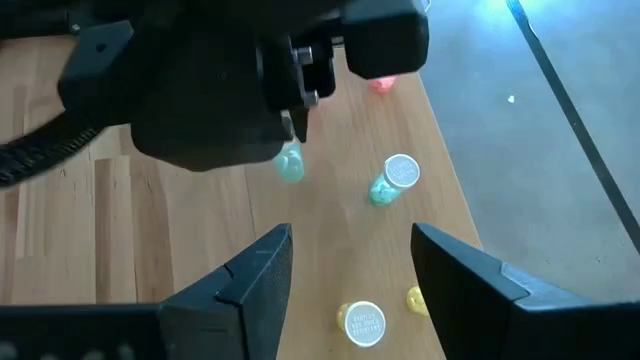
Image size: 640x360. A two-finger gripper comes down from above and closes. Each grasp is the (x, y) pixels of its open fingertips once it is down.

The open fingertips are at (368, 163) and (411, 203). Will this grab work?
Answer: Yes

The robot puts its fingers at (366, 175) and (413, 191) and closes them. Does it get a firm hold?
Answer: Yes

